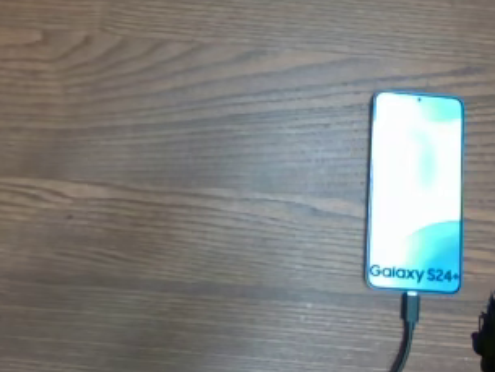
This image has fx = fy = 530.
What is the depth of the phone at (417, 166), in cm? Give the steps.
True size ≈ 15.7 cm
Edges: (413, 290), (420, 94)
Size in pixels = √((420 - 413)² + (290 - 94)²) = 196 px
Depth = focal length · true size / size in pixels = 530 · 15.7 / 196 = 42.5 cm
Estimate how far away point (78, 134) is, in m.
0.426
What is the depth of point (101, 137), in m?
0.426
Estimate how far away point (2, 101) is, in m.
0.427
